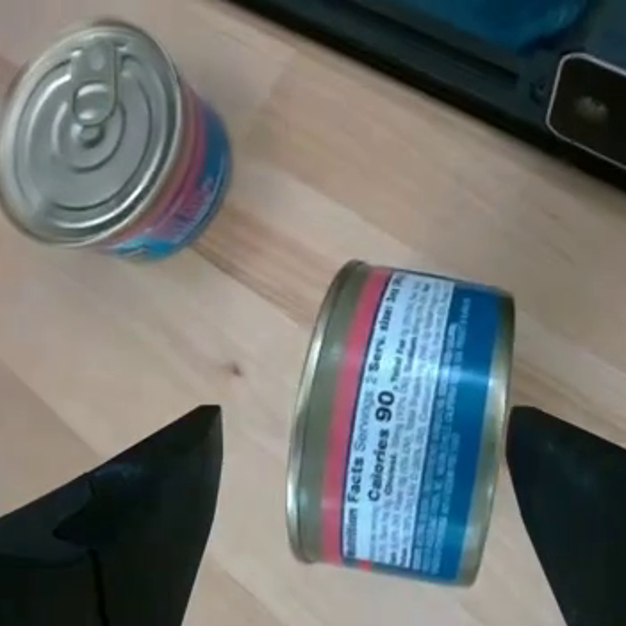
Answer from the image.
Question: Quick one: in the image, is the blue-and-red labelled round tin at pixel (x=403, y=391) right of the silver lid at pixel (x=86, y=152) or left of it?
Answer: Right

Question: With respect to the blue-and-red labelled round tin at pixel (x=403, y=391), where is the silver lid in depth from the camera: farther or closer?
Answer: Farther

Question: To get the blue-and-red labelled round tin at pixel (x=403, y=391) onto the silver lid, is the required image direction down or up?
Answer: Up

